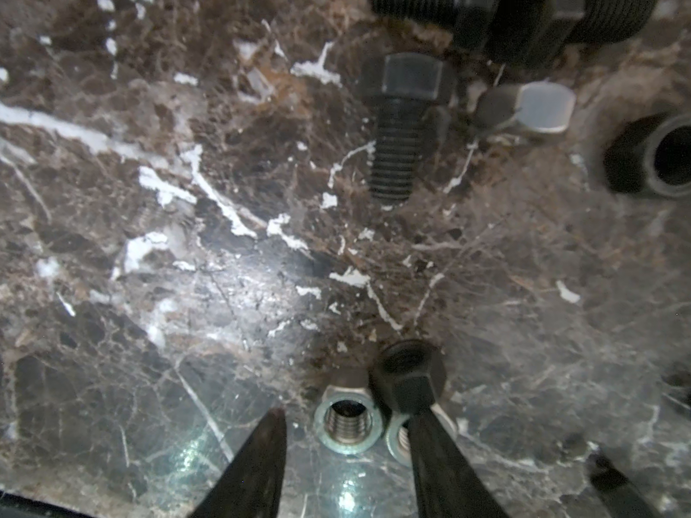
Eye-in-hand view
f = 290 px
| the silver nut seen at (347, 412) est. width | 2.3 centimetres. |
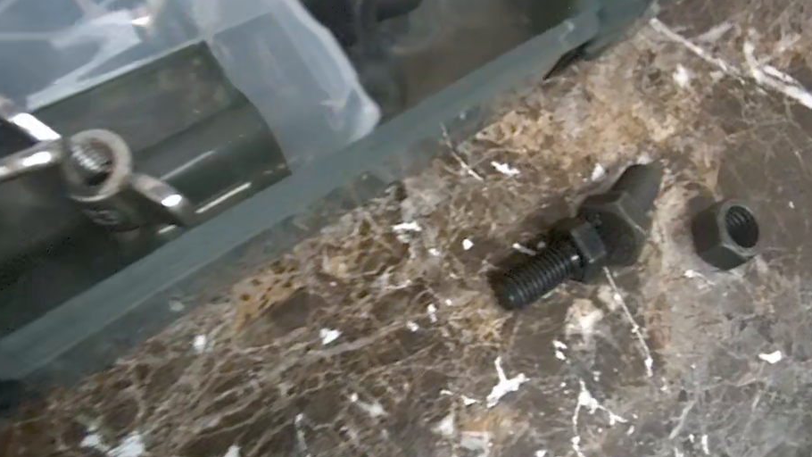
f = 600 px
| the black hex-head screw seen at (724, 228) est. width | 2.4 centimetres. |
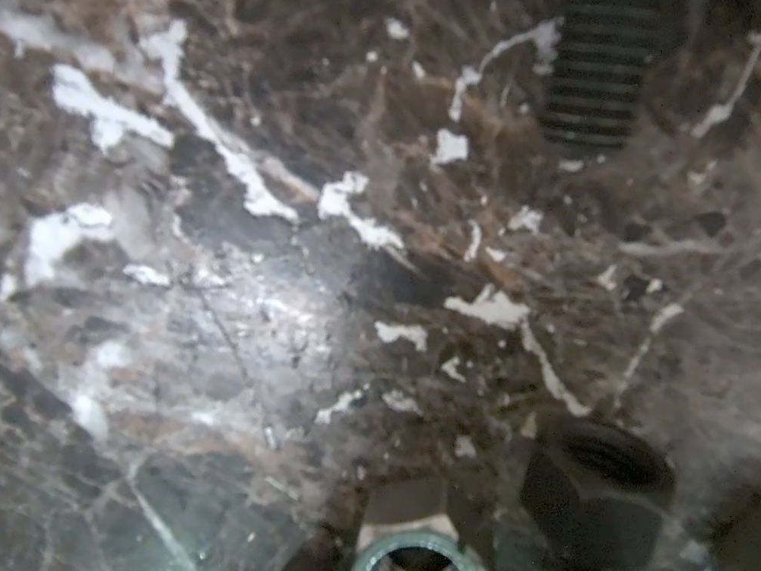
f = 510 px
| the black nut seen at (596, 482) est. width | 2.2 centimetres. |
